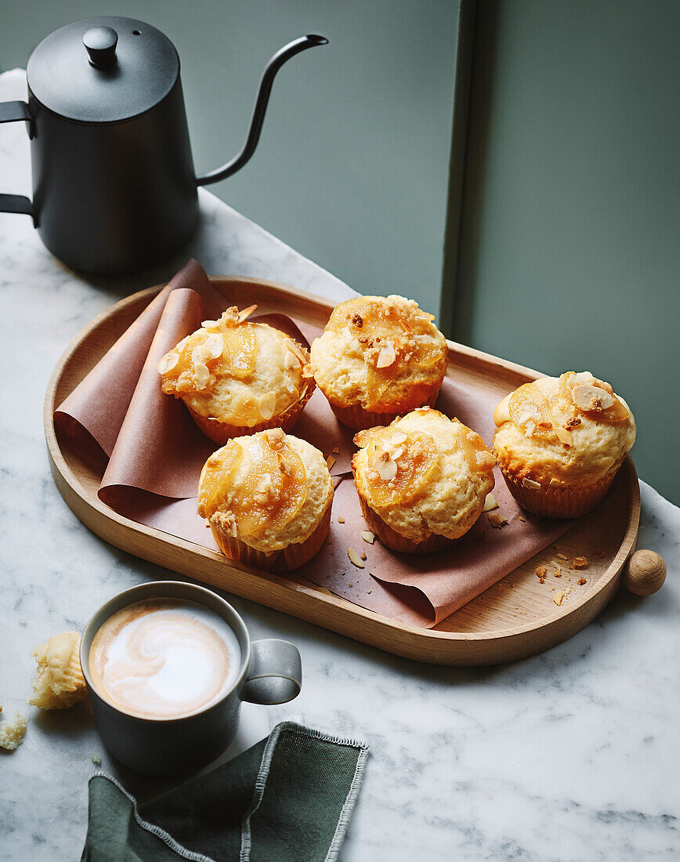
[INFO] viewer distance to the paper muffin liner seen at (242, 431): 79.7 cm
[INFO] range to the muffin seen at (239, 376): 79.0 cm
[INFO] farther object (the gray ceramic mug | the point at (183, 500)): the point at (183, 500)
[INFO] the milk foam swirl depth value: 66.3 cm
